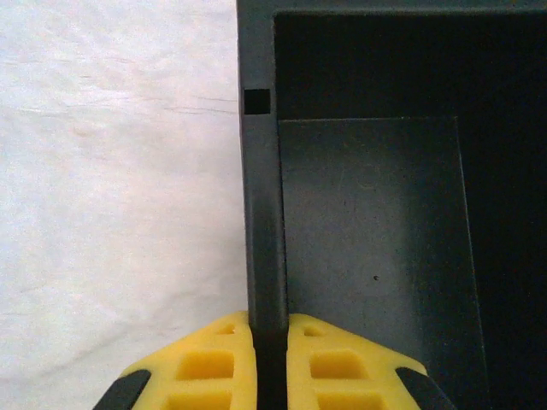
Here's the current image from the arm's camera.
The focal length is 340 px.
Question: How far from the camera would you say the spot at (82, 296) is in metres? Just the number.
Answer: 0.154

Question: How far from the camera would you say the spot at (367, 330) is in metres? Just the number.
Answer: 0.148

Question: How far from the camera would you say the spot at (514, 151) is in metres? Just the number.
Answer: 0.127

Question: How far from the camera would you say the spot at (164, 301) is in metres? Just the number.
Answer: 0.156

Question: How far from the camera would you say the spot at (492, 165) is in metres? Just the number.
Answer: 0.137

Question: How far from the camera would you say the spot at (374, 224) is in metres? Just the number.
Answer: 0.157

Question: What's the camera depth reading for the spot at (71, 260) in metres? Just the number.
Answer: 0.156

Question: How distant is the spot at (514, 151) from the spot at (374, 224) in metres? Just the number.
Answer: 0.061

